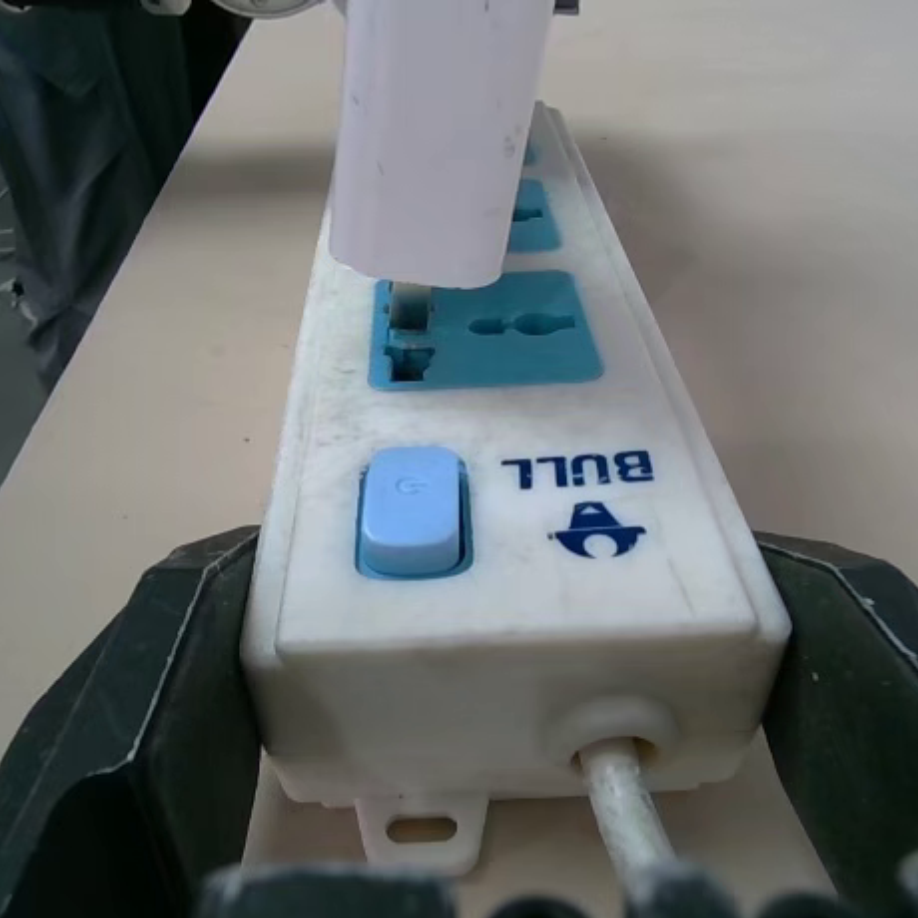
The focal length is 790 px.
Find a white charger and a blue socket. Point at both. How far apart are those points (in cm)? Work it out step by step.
White charger: pixel (430, 142), depth ≈ 8.7 cm
Blue socket: pixel (487, 332), depth ≈ 11.6 cm
Offset across the image ≈ 1.8 cm
Depth offset = 11.6 - 8.7 = 2.9 cm
Total distance = sqrt(offset across the image^2 + depth offset^2) = sqrt(1.8^2 + 2.9^2) = 3.4 cm
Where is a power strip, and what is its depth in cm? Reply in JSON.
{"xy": [509, 499], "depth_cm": 8.8}
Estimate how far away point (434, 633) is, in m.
0.08
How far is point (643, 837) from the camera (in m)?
0.08
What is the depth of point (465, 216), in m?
0.09
